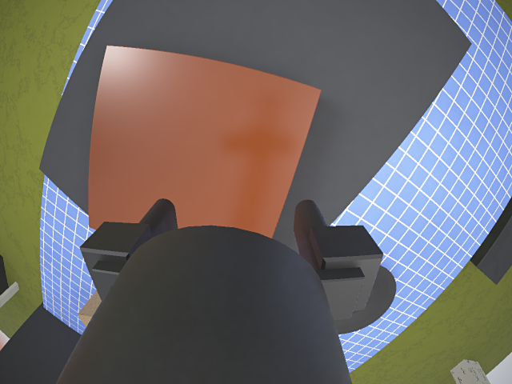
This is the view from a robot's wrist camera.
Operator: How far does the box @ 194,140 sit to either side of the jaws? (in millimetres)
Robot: 46 mm left
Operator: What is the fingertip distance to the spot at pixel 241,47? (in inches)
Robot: ~7.9 in
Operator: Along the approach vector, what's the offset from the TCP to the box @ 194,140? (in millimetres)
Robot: ~118 mm
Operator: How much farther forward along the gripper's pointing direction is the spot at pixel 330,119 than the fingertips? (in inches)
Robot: ~6.2 in
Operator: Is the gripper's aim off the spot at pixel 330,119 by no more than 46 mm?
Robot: no
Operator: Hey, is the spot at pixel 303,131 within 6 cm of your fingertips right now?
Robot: no
